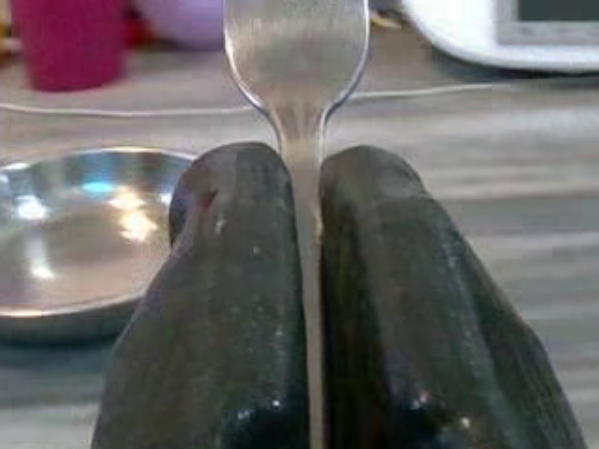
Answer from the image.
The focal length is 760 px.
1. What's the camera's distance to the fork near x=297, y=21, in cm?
12.2 cm
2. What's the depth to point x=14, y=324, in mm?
285 mm
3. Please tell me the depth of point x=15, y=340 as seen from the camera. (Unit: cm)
30.0 cm
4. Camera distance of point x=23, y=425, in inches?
10.5 in
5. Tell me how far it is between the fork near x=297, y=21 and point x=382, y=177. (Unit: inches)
1.8 in
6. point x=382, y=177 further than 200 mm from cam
nope
